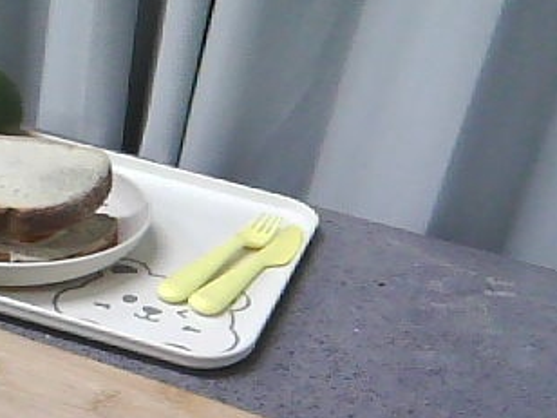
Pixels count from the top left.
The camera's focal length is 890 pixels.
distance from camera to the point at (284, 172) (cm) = 80.4
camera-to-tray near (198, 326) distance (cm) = 53.0
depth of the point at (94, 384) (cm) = 43.4
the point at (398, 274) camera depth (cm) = 65.7
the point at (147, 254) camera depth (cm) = 60.8
